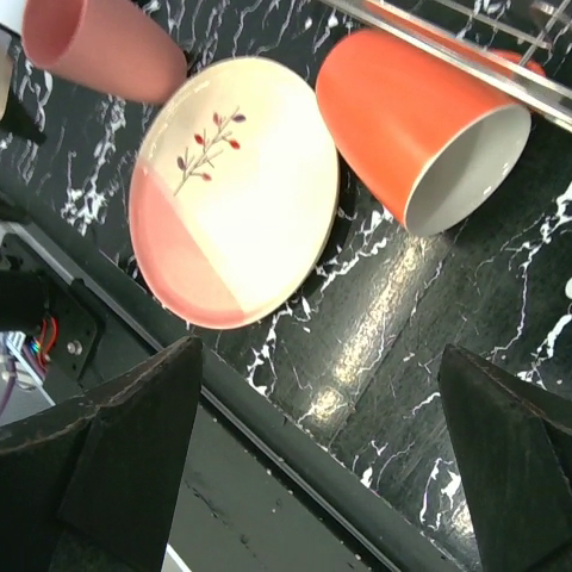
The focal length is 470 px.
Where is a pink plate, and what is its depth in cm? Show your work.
Pixel: (234, 197)
Endpoints: (191, 321), (277, 64)
Span in the image = √((277 − 191)² + (321 − 64)²) = 271 px
Actual span ≈ 20.8 cm
Depth = focal length × actual span ÷ span in the image = 470 × 20.8 ÷ 271 = 36.1 cm
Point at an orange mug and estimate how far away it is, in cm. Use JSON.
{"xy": [429, 136], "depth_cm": 21.6}
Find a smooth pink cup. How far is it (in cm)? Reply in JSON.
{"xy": [100, 44], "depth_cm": 32.6}
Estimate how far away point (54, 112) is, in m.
0.503
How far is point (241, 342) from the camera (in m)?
0.366
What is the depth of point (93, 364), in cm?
45.2
